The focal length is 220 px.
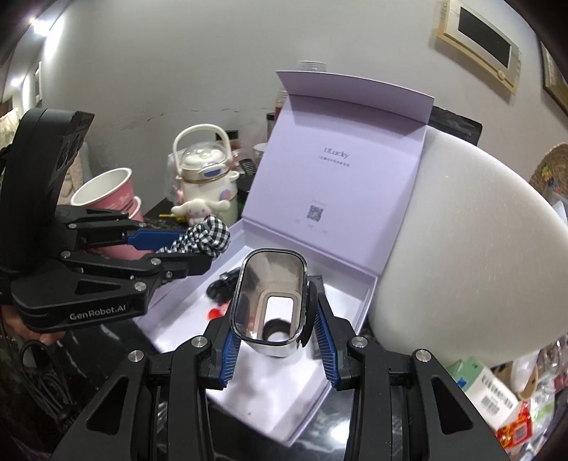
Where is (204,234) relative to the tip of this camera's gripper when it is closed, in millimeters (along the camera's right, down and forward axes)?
(-57, -42, 26)

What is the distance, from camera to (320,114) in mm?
282

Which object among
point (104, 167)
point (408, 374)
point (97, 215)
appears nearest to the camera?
point (408, 374)

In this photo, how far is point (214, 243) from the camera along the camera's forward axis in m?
0.157

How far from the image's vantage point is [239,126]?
0.500m

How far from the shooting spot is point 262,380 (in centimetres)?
20.9

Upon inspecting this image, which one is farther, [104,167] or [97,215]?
[104,167]

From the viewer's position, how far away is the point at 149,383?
5.9 cm

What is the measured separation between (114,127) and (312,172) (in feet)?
2.881

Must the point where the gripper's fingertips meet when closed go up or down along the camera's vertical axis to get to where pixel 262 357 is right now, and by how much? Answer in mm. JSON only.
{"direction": "down", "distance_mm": 99}

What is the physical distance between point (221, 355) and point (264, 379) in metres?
0.178

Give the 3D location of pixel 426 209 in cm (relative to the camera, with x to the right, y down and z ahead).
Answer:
(16.0, -3.6, 19.8)

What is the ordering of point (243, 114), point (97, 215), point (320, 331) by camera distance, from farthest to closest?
point (243, 114), point (97, 215), point (320, 331)

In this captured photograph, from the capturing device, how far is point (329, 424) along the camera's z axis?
6.69 inches

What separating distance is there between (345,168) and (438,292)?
0.628ft

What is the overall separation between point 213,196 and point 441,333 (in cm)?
34.8

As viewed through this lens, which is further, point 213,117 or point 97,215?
point 213,117

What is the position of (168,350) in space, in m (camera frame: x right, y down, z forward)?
(-0.139, 0.136, 0.225)

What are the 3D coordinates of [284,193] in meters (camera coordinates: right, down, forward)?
(0.007, -0.070, 0.308)

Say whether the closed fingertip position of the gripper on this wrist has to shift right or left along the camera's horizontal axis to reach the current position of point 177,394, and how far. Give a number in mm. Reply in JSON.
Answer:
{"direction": "left", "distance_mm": 32}

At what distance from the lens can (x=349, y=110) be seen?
0.264 metres

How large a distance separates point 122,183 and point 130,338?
0.204m

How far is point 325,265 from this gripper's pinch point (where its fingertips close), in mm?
179

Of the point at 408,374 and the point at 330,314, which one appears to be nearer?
the point at 408,374

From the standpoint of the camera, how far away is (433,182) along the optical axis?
0.622 feet

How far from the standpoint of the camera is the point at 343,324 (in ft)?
0.297

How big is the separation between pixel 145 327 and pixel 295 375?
19.7 cm
